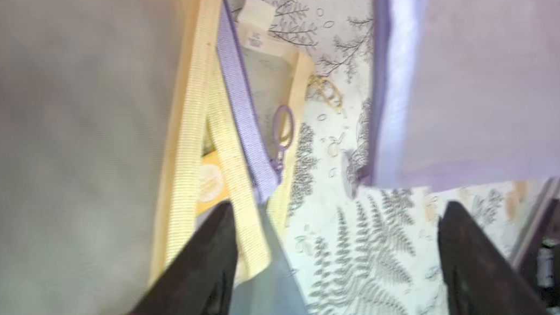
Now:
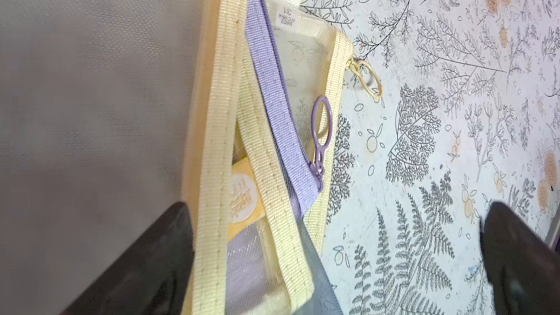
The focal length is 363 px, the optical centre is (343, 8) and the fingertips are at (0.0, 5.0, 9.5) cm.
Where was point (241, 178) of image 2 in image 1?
[209, 167]
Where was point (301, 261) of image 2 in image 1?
[258, 236]
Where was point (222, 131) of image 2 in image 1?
[194, 129]
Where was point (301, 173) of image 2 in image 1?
[263, 167]
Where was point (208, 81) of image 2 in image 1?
[184, 90]
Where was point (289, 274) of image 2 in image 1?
[248, 246]
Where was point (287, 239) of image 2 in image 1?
[247, 217]
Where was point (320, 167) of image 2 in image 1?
[281, 164]
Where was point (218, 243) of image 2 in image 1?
[188, 215]
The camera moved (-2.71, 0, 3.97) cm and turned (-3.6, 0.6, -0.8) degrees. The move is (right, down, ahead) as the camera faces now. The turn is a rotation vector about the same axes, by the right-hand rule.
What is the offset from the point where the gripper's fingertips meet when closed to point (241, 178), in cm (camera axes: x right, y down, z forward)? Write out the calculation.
Same point in image 1: (209, 167)
Lens distortion: small
Without the rotation = (209, 167) rotated by (3.6, -0.6, 0.8) degrees = (206, 139)
Disparity in y = 139 - 178 = -39 px
Pixels from centre = 139 - 8 = 131 px
Depth = (focal length × move down - pixels from centre × move ahead) / disparity = (363 × 0 - 131 × 3.97) / (-39) = (0 - 520.07) / (-39) = -520.07 / (-39) = 13.3 cm
Right of the camera ≈ -3.7 cm
Down from the camera ≈ 5.8 cm
From the fingertips = (right, down, depth) - fingertips = (-3.7, 5.8, 13.3) - (0.0, 5.0, 9.5) = (-3.7, 0.8, 3.8) cm
Is that point where the fingertips would close? no
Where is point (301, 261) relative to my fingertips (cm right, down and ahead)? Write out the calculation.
Same point in image 1: (258, 236)
Lens distortion: small
Without the rotation = (258, 236) rotated by (3.6, -0.6, 0.8) degrees = (254, 205)
Disparity in y = 205 - 261 = -56 px
Pixels from centre = 205 - 8 = 197 px
Depth = (focal length × move down - pixels from centre × move ahead) / disparity = (363 × 0 - 197 × 3.97) / (-56) = (0 - 782.09) / (-56) = -782.09 / (-56) = 14.0 cm
Right of the camera ≈ -1.6 cm
Down from the camera ≈ 9.1 cm
From the fingertips = (right, down, depth) - fingertips = (-1.6, 9.1, 14.0) - (0.0, 5.0, 9.5) = (-1.6, 4.1, 4.5) cm
Is that point where the fingertips would close? no
